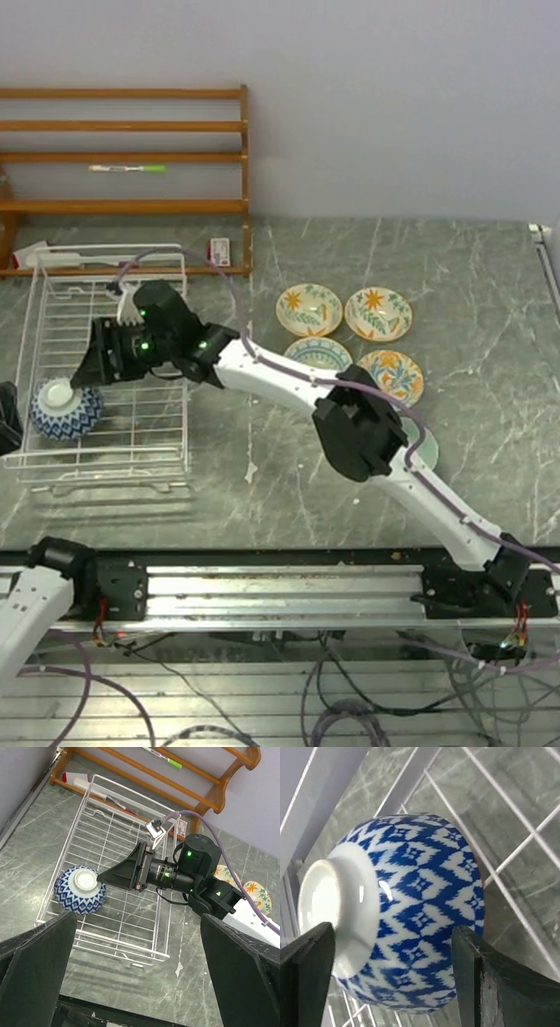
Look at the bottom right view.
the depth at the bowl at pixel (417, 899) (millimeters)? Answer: Approx. 150 millimeters
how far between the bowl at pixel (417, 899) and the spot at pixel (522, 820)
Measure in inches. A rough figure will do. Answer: Approx. 4 inches
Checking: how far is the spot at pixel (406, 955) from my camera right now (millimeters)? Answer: Approx. 152 millimeters
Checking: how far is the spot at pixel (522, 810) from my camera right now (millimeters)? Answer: Approx. 204 millimeters
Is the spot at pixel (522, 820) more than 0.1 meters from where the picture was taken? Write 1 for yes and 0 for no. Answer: 1
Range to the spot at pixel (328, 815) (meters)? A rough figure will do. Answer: Approx. 0.41 meters
